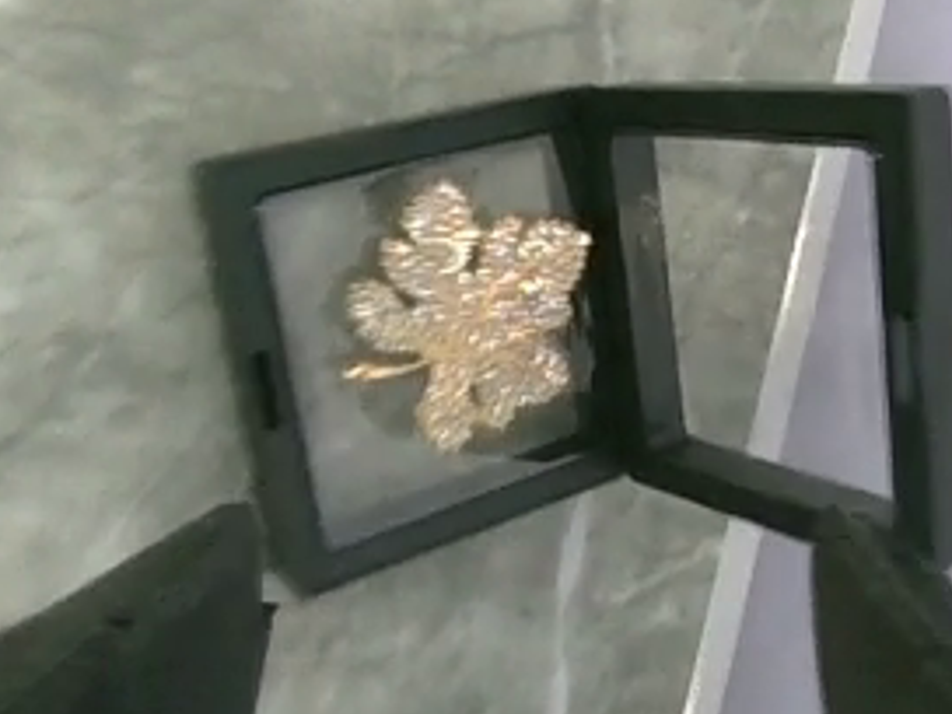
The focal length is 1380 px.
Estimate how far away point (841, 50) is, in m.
0.27
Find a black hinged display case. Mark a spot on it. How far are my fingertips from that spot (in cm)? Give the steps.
Where the fingertips would meet: pixel (533, 541), depth ≈ 14.9 cm
Black hinged display case: pixel (442, 288), depth ≈ 22.9 cm
Ahead = object depth - fingertip depth = 22.9 - 14.9 = 8.0 cm
Right of the fingertips ≈ -1.8 cm
Down from the fingertips ≈ -3.2 cm
Straight-line distance = √(ahead² + right² + down²) = √(8.0² + (-1.8)² + (-3.2)²) = 8.8 cm
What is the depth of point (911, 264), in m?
0.18
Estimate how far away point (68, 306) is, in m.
0.20
